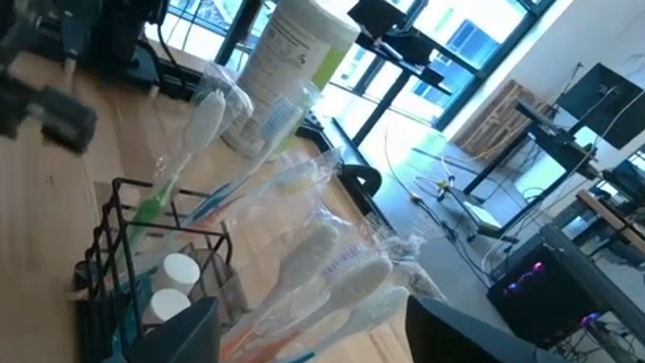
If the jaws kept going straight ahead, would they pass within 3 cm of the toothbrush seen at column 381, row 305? Nope.
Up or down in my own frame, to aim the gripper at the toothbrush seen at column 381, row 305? Down.
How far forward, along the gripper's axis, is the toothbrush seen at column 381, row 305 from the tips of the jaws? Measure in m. 0.079 m.
